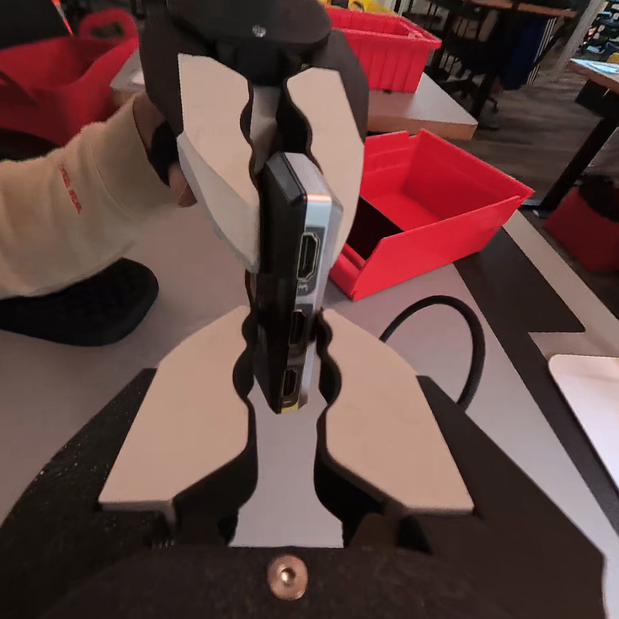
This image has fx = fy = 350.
**Question:** Range to the red bin at 435,242?
**Answer:** approx. 44.3 cm

**Question:** In this image, which is closer: the point at 28,459 or the point at 402,419?
**Answer:** the point at 402,419

**Question:** Quick one: depth of the point at 470,518?
**Answer:** approx. 6.1 cm

